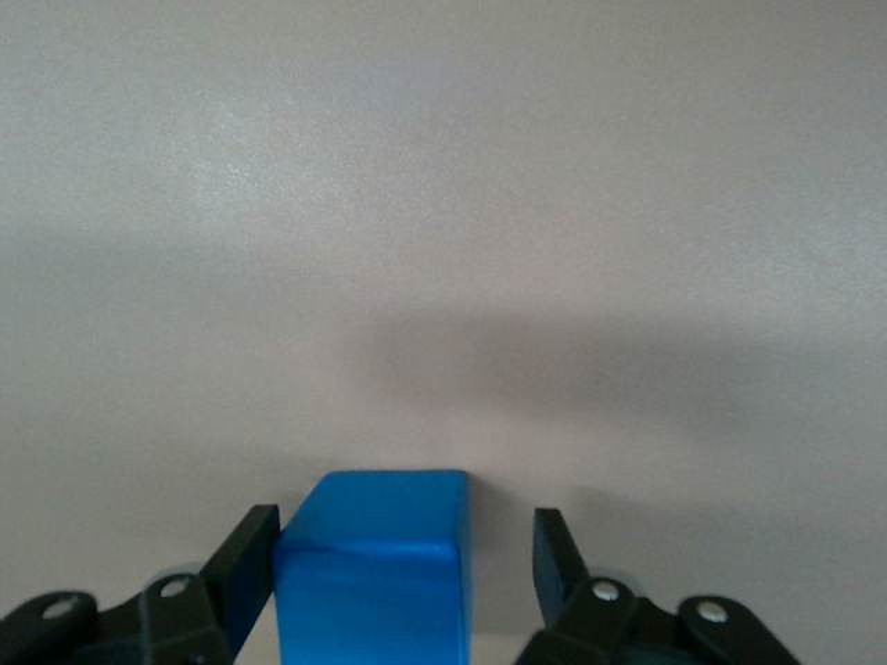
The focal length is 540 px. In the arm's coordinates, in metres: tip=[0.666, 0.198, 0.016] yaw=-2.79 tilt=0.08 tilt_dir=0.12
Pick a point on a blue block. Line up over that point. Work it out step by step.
Blue block: at (374, 563)
Spot straight below the gripper: (411, 529)
Offset right in the picture ≈ -0.005 m
Offset up in the picture ≈ 0.004 m
Picture right, in the arm's axes = (cos(yaw), sin(yaw)) = (cos(-2.79), sin(-2.79)) = (-0.939, -0.344)
Picture up, in the arm's axes = (-sin(yaw), cos(yaw)) = (0.344, -0.939)
Move = offset right · picture right + offset up · picture up = -0.005 · (-0.939, -0.344) + 0.004 · (0.344, -0.939) = (0.006, -0.002) m
New position = tip + move = (0.666, 0.198) + (0.006, -0.002) = (0.672, 0.196) m
Distance to move = √(0.006² + (-0.002)²) = 0.006 m
Lined up before the move (within 0.02 m)? 0.006 < 0.02, so yes
